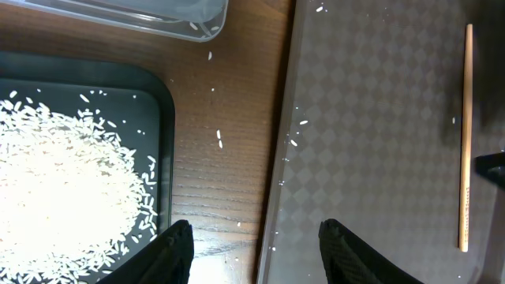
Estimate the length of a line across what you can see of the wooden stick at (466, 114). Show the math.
Actual span: about 24.1 cm
Edge pixels: (463, 251), (469, 24)
Span in pixels = sqrt((469 - 463)^2 + (251 - 24)^2) = 227 px
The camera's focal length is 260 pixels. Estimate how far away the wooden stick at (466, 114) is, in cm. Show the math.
Depth = focal length * actual span / span in pixels = 260 * 24.1 / 227 = 27.6 cm
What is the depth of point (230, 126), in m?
0.200
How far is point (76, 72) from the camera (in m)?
0.163
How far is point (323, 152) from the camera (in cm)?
22.3
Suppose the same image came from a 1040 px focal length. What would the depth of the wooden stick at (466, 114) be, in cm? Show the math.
Depth = focal length * actual span / span in pixels = 1040 * 24.1 / 227 = 110.4 cm
